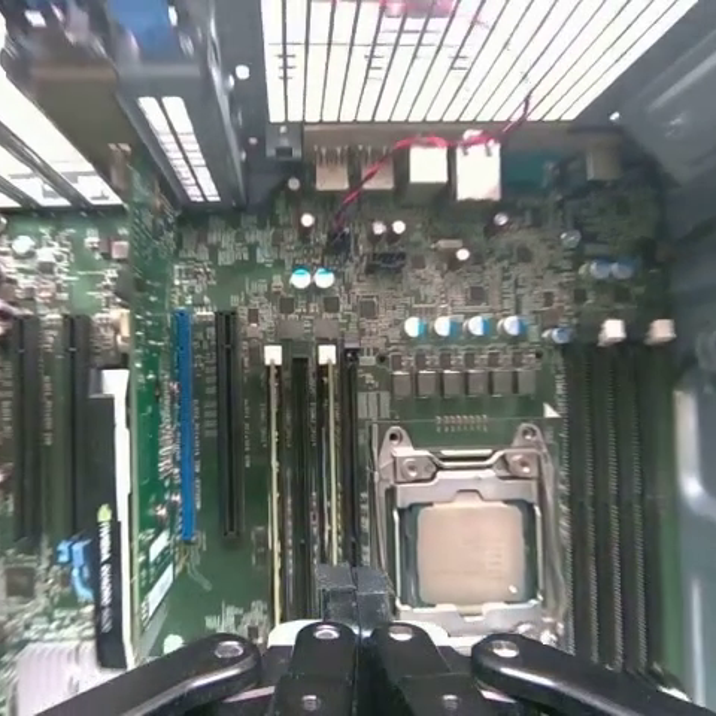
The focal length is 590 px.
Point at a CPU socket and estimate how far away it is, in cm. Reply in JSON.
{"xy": [467, 518], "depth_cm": 23.9}
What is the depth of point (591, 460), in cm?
24.7
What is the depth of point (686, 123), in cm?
18.2
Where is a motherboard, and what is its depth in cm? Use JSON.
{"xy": [161, 413], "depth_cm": 20.2}
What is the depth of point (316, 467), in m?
0.241
